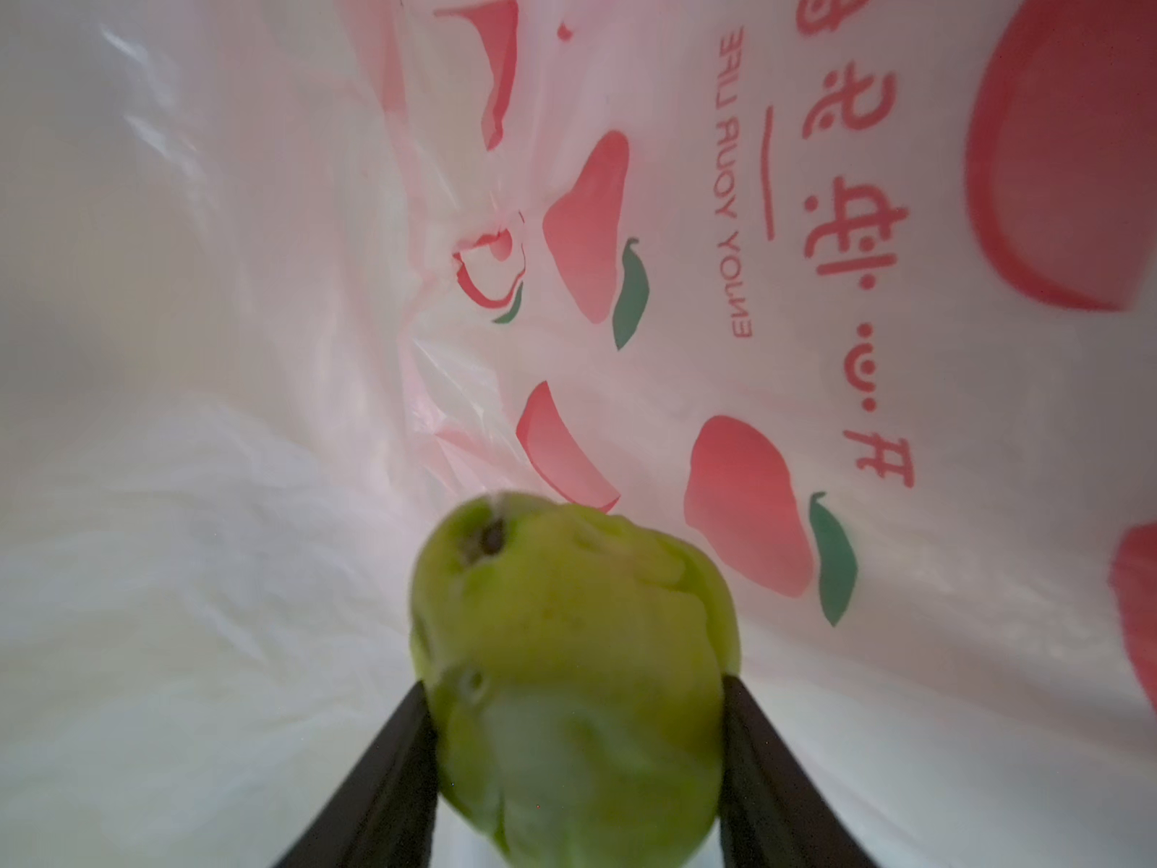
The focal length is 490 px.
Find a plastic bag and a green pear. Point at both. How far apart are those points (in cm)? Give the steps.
Plastic bag: at (609, 296), depth ≈ 17.2 cm
Green pear: at (575, 652), depth ≈ 7.8 cm
Offset in the image plane ≈ 7.8 cm
Depth offset = 17.2 − 7.8 = 9.4 cm
Straight-line distance = √(offset in the image plane² + depth offset²) = √(7.8² + 9.4²) = 12.2 cm
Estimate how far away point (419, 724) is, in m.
0.081
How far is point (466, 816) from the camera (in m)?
0.079
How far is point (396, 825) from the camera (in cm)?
7.2
